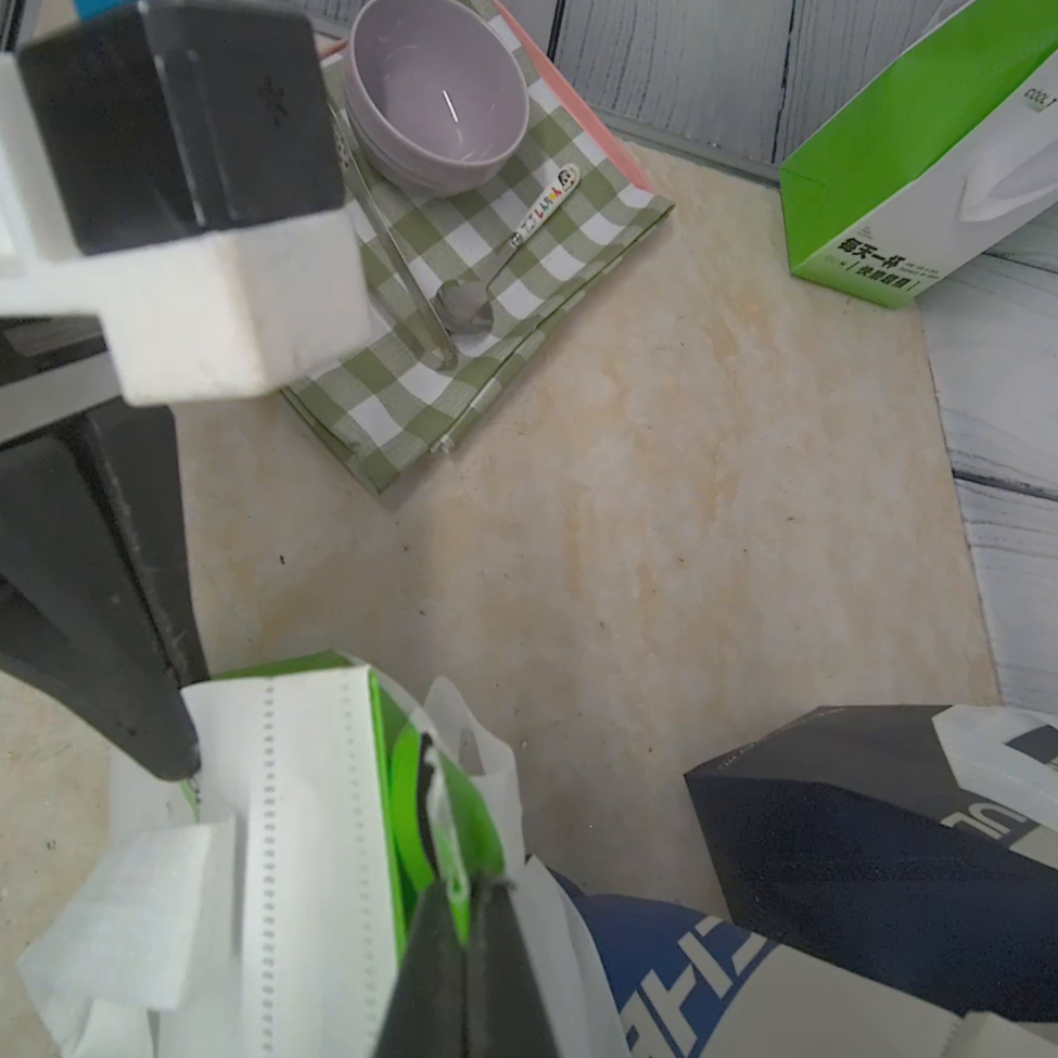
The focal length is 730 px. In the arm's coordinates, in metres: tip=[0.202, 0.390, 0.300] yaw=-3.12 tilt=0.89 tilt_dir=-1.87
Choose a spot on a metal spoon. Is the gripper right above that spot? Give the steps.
Metal spoon: pixel (461, 308)
Where the gripper would land: (253, 811)
Offset right in the image ~ 0.089 m
Offset up in the image ~ 0.255 m
Image right, in the arm's axes = (cos(yaw), sin(yaw)) = (cos(-3.12), sin(-3.12)) = (-1.000, -0.022)
Image up, in the arm's axes = (-sin(yaw), cos(yaw)) = (0.022, -1.000)
Move = offset right * image right + offset up * image up = 0.089 * (-1.000, -0.022) + 0.255 * (0.022, -1.000) = (-0.083, -0.257) m
New position = tip + move = (0.202, 0.390) + (-0.083, -0.257) = (0.119, 0.133) m
Distance to move = sqrt((-0.083)**2 + (-0.257)**2) = 0.270 m
Lined up (within 0.02 m)? 0.270 >= 0.02, so no
